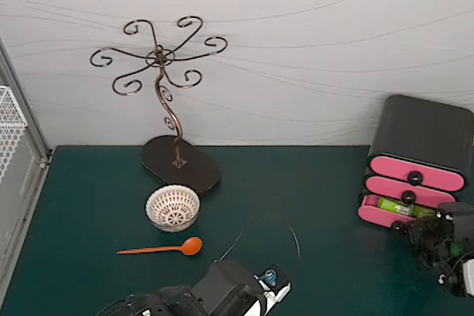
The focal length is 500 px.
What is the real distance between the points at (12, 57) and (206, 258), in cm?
59.6
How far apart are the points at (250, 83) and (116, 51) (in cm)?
31.8
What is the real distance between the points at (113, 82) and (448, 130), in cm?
68.6
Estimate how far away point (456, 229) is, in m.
0.819
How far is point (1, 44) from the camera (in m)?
1.039
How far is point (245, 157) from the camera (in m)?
1.206
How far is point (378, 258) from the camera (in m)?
1.071
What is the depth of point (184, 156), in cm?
119.3
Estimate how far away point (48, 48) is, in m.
1.045
